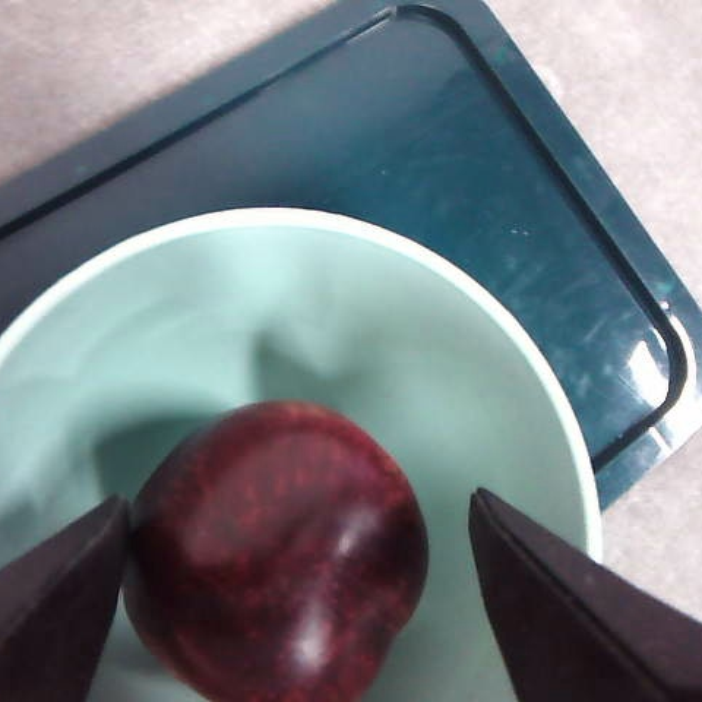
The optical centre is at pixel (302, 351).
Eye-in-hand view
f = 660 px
If the gripper had to move its fingertip point to the plum, what x, y, z displacement in cm along the camera axes (x right, y up, z forward) would that be?
Answer:
(-0.5, -0.1, -1.9)
